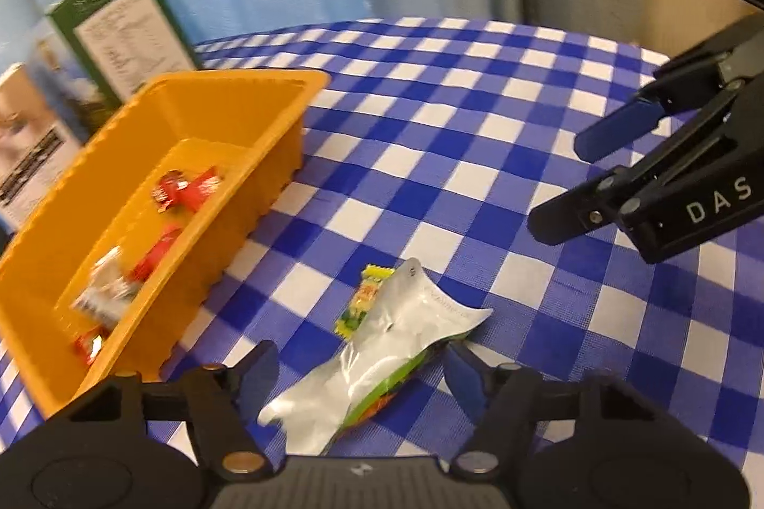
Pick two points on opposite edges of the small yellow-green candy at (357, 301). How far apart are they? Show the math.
Real size ≈ 4.3 cm
Opposite edges: (337, 334), (380, 266)
Size in the image = √((380 - 337)² + (334 - 266)²) = 80 px
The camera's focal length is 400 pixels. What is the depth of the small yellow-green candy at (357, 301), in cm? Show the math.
Distance from the camera = focal length · real size / size in the image = 400 · 4.3 / 80 = 21.5 cm
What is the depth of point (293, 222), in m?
0.261
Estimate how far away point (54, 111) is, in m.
0.344
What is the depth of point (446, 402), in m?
0.168
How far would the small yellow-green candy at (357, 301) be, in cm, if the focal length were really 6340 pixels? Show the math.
Distance from the camera = focal length · real size / size in the image = 6340 · 4.3 / 80 = 340.8 cm
